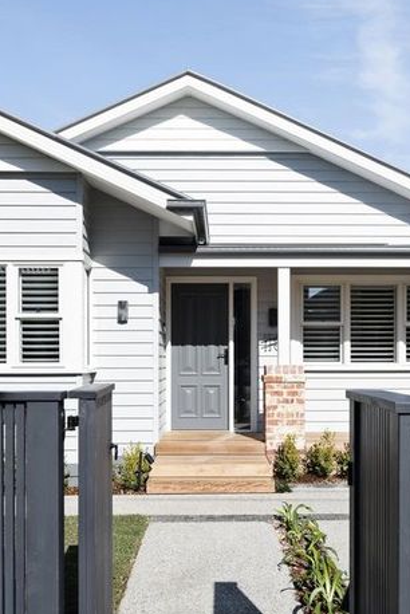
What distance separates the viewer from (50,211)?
8.99m

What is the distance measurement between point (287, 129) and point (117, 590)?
8.16 metres

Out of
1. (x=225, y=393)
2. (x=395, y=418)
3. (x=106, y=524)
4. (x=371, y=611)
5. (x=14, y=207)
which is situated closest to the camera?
(x=395, y=418)

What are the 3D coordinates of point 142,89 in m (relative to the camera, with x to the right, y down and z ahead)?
(-1.05, -3.66, 11.48)

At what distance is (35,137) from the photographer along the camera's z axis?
8600 mm

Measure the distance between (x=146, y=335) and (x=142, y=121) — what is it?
402cm

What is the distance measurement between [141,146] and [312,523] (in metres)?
7.42

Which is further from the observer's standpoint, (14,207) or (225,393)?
(225,393)

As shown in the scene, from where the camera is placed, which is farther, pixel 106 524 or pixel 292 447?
pixel 292 447

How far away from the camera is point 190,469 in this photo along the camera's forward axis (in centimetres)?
932

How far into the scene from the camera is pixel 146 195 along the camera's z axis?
900cm

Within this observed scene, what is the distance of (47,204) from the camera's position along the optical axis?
8985 mm

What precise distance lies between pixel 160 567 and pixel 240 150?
7.58m

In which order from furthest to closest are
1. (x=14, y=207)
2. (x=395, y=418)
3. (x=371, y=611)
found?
(x=14, y=207)
(x=371, y=611)
(x=395, y=418)

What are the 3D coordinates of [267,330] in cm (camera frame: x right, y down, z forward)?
(105, 39, 1167)

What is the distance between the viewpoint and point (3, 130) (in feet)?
28.2

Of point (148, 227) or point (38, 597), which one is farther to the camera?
point (148, 227)

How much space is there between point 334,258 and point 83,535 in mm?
8044

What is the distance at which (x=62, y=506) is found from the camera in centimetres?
314

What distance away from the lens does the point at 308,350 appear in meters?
12.0

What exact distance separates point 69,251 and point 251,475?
12.4 feet

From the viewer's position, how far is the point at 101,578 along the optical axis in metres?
3.58

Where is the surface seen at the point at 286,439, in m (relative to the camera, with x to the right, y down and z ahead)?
(1.14, 1.84, 9.82)
